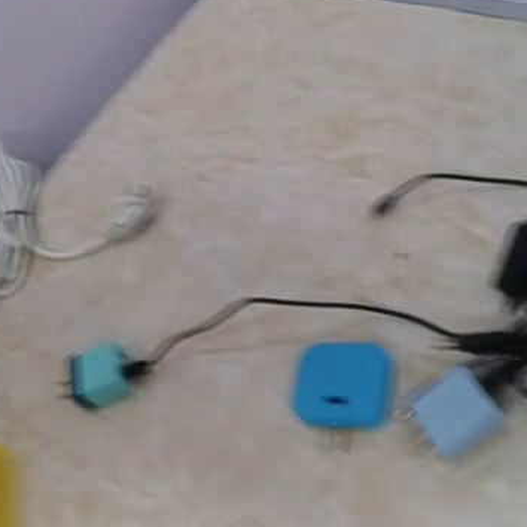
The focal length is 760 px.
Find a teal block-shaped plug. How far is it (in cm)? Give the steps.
Position in the image: (100, 378)
Edge pixels: (101, 346), (101, 407)
Size in the image = 407 - 346 = 61 px
Actual size ~ 4.8 cm
Distance from the camera = focal length * actual size / size in the image = 760 * 4.8 / 61 = 59.8 cm
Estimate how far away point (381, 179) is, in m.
0.59
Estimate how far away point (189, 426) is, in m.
0.54
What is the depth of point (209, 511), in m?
0.49
